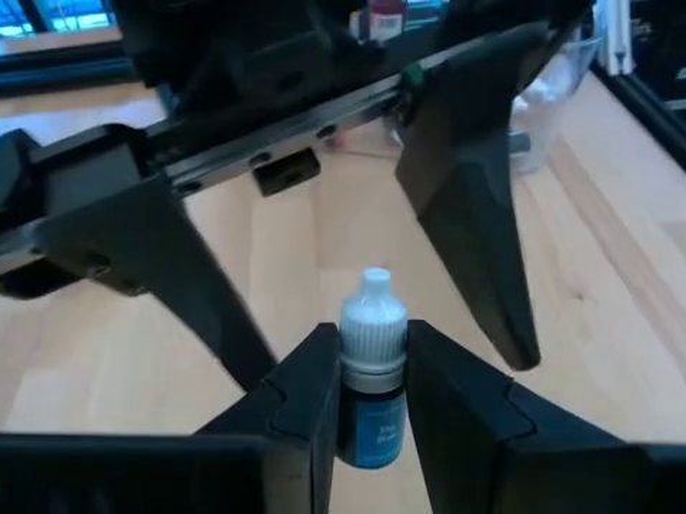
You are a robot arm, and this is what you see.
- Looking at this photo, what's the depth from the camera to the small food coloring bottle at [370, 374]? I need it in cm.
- about 10 centimetres
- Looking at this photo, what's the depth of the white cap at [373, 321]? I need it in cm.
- about 10 centimetres
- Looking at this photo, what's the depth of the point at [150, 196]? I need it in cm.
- about 10 centimetres
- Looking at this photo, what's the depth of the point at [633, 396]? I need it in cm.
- about 25 centimetres
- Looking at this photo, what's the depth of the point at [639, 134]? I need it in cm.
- about 41 centimetres
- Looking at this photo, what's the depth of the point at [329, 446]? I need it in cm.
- about 8 centimetres
